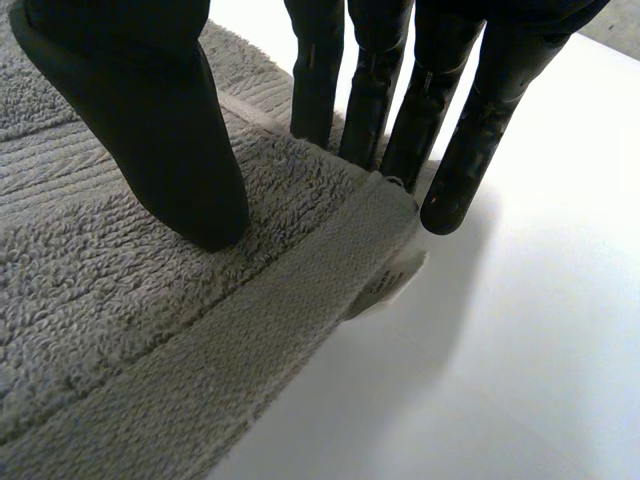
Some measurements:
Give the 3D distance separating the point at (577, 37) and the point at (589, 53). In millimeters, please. 52 mm.
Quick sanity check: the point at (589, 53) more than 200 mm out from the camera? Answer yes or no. Yes.
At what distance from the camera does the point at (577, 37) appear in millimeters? 461 mm.
